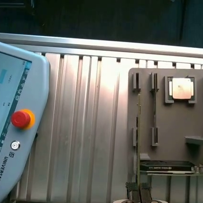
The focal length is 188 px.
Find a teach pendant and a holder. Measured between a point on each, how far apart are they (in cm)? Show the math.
Teach pendant: at (6, 118), depth ≈ 34.4 cm
Holder: at (177, 133), depth ≈ 38.0 cm
Difference in the image plane ≈ 32.7 cm
Depth difference = 38.0 − 34.4 = 3.6 cm
Straight-line distance = √(difference in the image plane² + depth difference²) = √(32.7² + 3.6²) = 32.9 cm
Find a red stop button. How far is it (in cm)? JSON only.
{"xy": [21, 118], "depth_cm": 32.0}
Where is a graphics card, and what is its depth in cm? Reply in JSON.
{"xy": [168, 166], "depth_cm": 30.3}
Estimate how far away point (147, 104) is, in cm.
38.3
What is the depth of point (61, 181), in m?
0.369
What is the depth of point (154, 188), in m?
0.376
